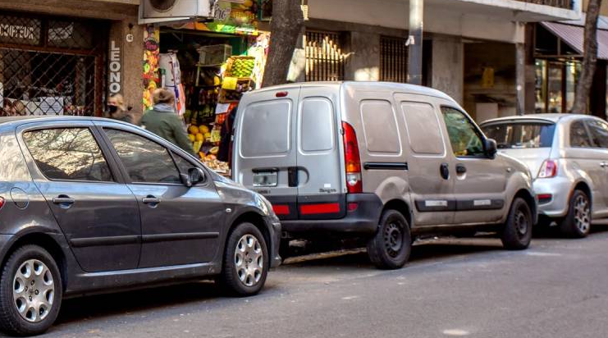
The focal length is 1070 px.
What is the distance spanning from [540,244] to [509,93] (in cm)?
1301

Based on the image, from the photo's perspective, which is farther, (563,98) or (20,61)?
(563,98)

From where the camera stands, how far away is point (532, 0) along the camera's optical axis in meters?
23.8

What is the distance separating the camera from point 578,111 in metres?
22.2

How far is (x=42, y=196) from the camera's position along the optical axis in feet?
23.7

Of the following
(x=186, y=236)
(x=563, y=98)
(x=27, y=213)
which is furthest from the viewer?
(x=563, y=98)

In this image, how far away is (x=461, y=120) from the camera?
1249 centimetres

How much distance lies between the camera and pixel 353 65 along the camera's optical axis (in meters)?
21.2

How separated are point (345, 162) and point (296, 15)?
3.74 m

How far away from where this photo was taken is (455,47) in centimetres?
2431

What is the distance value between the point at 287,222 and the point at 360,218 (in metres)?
0.82

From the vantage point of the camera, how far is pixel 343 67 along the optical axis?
2123 centimetres

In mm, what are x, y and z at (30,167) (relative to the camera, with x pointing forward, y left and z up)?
(7302, 1866, 8)

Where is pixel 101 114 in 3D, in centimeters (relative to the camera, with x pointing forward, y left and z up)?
(1608, 305, 82)

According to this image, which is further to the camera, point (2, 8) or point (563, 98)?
point (563, 98)

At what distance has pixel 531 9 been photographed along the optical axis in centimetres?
2361

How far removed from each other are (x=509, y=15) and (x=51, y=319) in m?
19.1

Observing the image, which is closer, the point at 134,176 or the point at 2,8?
the point at 134,176

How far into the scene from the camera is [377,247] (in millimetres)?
10847

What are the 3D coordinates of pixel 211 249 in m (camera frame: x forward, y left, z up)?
(8.74, 0.76, -0.66)

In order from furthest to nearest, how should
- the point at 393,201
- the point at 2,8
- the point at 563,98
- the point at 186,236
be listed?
the point at 563,98
the point at 2,8
the point at 393,201
the point at 186,236

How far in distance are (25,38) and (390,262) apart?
6.98 metres

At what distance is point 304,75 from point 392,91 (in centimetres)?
865
